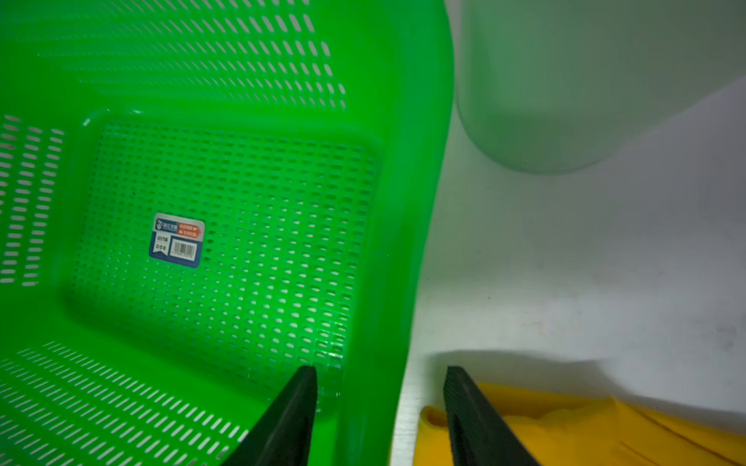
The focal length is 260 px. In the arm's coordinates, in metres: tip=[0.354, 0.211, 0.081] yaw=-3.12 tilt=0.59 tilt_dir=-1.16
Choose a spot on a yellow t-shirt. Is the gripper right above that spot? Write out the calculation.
Yellow t-shirt: at (565, 427)
Going straight down, the gripper lands at: (404, 328)
Error right in the picture ≈ 0.077 m
Error up in the picture ≈ -0.032 m
Picture right, in the arm's axes = (cos(yaw), sin(yaw)) = (cos(-3.12), sin(-3.12)) = (-1.000, -0.022)
Picture up, in the arm's axes = (-sin(yaw), cos(yaw)) = (0.022, -1.000)
Move = error right × picture right + error up × picture up = 0.077 × (-1.000, -0.022) + (-0.032) × (0.022, -1.000) = (-0.078, 0.030) m
New position = tip + move = (0.354, 0.211) + (-0.078, 0.030) = (0.276, 0.241) m
Distance to move = √((-0.078)² + 0.030²) = 0.084 m
Lined up (within 0.02 m)? 0.084 ≥ 0.02, so no
